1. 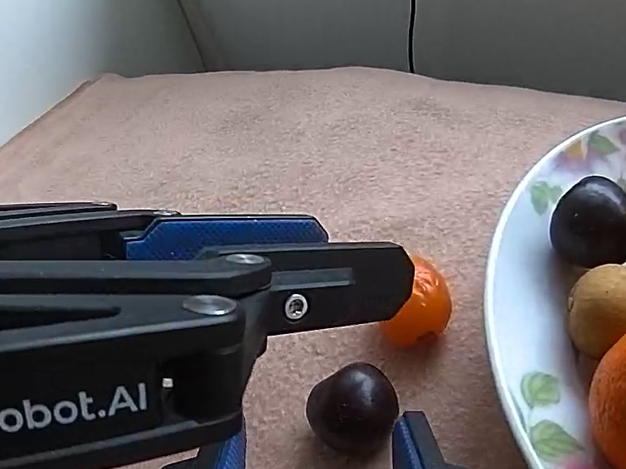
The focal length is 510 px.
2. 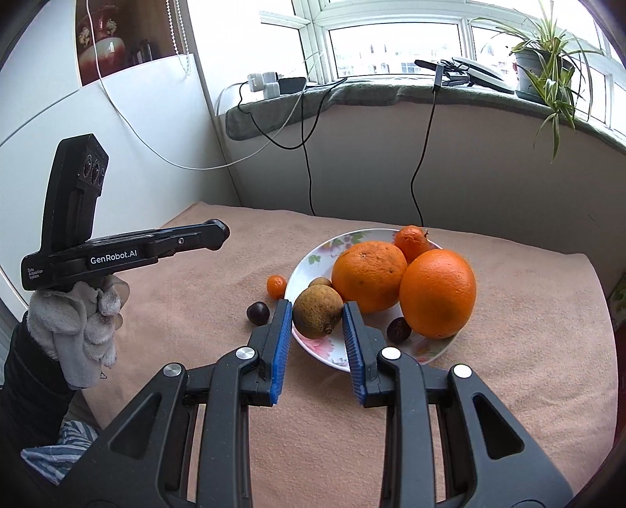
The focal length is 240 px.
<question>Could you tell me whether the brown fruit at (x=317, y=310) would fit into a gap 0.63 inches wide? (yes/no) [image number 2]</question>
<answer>no</answer>
